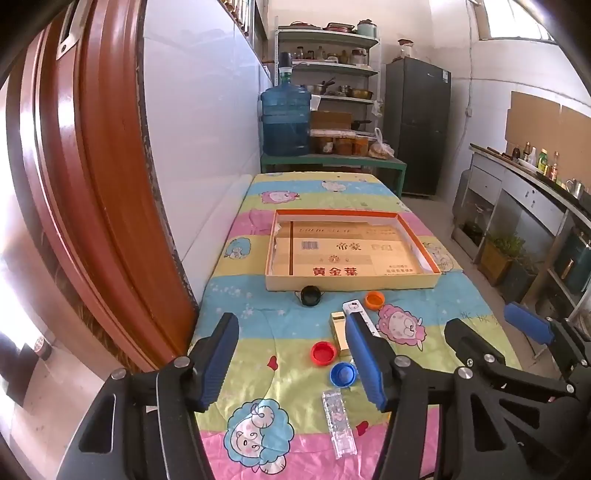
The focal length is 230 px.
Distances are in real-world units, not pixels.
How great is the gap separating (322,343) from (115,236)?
10.15 inches

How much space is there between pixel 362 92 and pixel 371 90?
0.253 metres

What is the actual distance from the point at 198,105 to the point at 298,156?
875mm

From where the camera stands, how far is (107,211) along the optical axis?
0.145m

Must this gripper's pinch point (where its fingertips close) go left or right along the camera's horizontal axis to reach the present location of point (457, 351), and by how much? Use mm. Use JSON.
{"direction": "right", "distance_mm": 101}

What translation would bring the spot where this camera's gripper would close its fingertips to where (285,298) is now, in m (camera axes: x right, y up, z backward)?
(-0.011, -0.027, -0.207)

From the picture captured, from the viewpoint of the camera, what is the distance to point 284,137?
1.068 metres

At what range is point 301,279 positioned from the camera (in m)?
0.335

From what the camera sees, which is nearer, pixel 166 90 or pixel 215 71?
pixel 166 90

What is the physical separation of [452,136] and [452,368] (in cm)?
251.1

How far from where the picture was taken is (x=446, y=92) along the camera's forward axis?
4.474 ft

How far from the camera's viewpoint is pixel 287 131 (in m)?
1.056

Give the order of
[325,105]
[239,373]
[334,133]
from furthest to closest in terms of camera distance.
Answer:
[325,105] → [334,133] → [239,373]

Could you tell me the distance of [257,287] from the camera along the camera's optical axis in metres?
0.358

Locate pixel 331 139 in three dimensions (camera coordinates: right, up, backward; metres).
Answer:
(0.210, 0.643, -1.103)

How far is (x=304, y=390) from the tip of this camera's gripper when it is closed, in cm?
14.9

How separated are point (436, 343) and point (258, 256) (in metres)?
0.340

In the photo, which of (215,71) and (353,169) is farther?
(353,169)

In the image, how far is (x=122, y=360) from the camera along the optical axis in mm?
331

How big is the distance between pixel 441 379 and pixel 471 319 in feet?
1.086

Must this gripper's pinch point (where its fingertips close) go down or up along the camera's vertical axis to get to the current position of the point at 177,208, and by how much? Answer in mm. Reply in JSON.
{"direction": "up", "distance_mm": 102}

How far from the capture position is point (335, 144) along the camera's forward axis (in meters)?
1.120

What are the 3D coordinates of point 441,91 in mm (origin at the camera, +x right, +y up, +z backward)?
(1431, 1600, -1366)

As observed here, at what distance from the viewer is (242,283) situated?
36.5cm

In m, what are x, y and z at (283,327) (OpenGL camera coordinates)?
(-0.013, -0.094, -0.297)

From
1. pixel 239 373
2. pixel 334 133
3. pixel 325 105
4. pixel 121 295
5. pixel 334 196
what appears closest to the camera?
pixel 121 295

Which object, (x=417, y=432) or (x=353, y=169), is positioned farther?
(x=353, y=169)
